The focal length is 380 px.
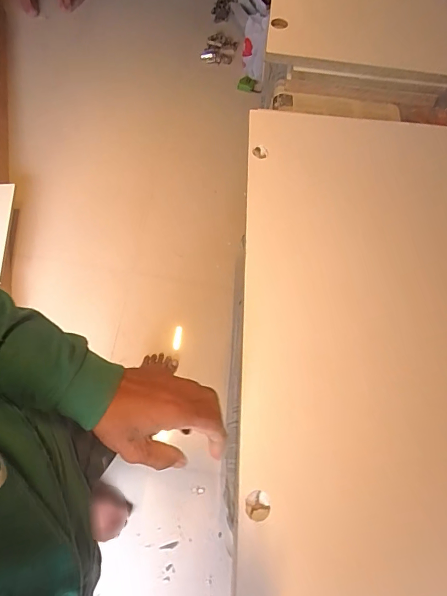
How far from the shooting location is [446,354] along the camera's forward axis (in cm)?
57.5

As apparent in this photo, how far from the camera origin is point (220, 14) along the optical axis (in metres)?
1.917

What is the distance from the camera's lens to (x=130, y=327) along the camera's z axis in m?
1.491

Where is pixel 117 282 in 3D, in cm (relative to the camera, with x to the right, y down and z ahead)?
(-43.1, -6.8, 149.4)

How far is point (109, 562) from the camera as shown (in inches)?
42.55

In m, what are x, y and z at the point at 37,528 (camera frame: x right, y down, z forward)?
(-0.149, 0.181, 0.313)

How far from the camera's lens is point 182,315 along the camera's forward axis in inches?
57.24

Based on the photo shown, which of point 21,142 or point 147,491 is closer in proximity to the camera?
point 147,491

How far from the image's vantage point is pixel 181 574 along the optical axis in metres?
1.091

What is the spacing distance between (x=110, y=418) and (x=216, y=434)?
0.356 ft

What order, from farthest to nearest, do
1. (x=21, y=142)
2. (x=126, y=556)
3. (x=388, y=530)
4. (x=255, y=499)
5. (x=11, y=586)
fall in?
1. (x=21, y=142)
2. (x=126, y=556)
3. (x=388, y=530)
4. (x=255, y=499)
5. (x=11, y=586)

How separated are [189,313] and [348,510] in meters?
0.999

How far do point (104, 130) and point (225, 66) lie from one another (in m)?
0.693

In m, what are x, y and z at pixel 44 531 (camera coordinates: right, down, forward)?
(-0.147, 0.188, 0.321)

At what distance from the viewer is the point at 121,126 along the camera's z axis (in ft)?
6.031

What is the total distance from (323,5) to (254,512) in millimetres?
1155

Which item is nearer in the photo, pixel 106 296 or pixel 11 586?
pixel 11 586

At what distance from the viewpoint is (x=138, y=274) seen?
148.6cm

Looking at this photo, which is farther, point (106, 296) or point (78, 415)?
point (106, 296)

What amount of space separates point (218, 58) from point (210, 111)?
0.296 m

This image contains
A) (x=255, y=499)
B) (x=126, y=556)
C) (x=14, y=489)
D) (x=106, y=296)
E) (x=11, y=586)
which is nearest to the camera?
(x=11, y=586)

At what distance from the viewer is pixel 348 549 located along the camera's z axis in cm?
47.6

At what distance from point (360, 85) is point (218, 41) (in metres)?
1.404
